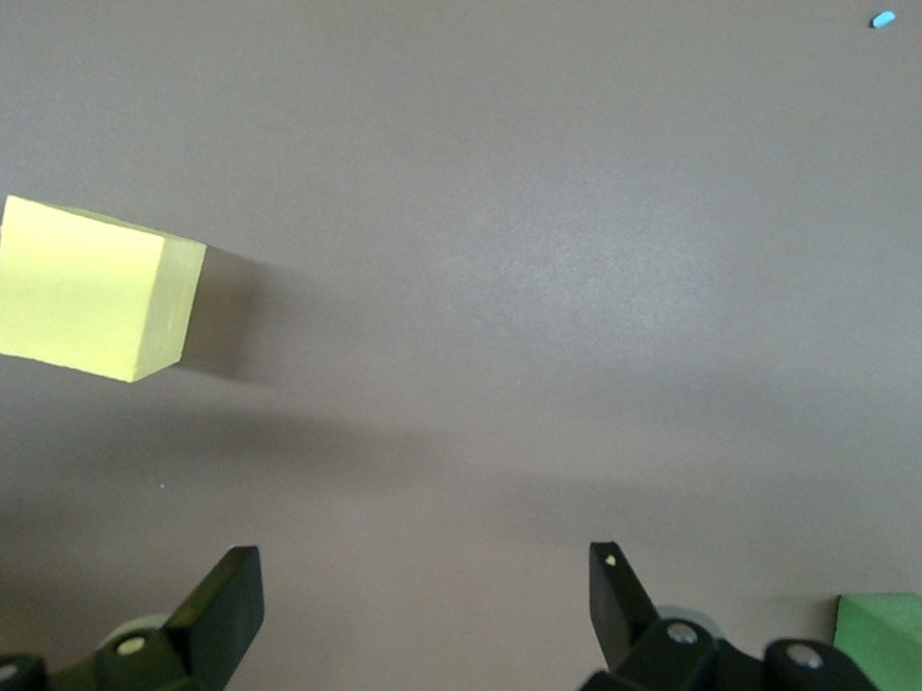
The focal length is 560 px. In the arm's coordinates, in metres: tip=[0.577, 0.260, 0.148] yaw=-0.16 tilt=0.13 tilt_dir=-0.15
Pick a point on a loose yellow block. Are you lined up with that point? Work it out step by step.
Loose yellow block: at (95, 288)
Spot straight below the gripper: (406, 424)
Offset right in the image ≈ -0.128 m
Offset up in the image ≈ 0.079 m
Image right, in the arm's axes = (cos(yaw), sin(yaw)) = (cos(-0.16), sin(-0.16)) = (0.987, -0.159)
Image up, in the arm's axes = (-sin(yaw), cos(yaw)) = (0.159, 0.987)
Move = offset right * image right + offset up * image up = -0.128 * (0.987, -0.159) + 0.079 * (0.159, 0.987) = (-0.114, 0.098) m
Goal = tip + move = (0.577, 0.260) + (-0.114, 0.098) = (0.463, 0.358) m
Distance to move = sqrt((-0.114)^2 + 0.098^2) = 0.150 m
Lined up (within 0.02 m)? 0.150 >= 0.02, so no
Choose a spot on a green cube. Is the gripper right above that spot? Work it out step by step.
Green cube: at (879, 634)
Spot straight below the gripper: (406, 424)
Offset right in the image ≈ 0.291 m
Offset up in the image ≈ -0.145 m
Image right, in the arm's axes = (cos(yaw), sin(yaw)) = (cos(-0.16), sin(-0.16)) = (0.987, -0.159)
Image up, in the arm's axes = (-sin(yaw), cos(yaw)) = (0.159, 0.987)
Move = offset right * image right + offset up * image up = 0.291 * (0.987, -0.159) + (-0.145) * (0.159, 0.987) = (0.264, -0.189) m
Goal = tip + move = (0.577, 0.260) + (0.264, -0.189) = (0.841, 0.071) m
Distance to move = sqrt(0.264^2 + (-0.189)^2) = 0.325 m
Lined up (within 0.02 m)? 0.325 >= 0.02, so no
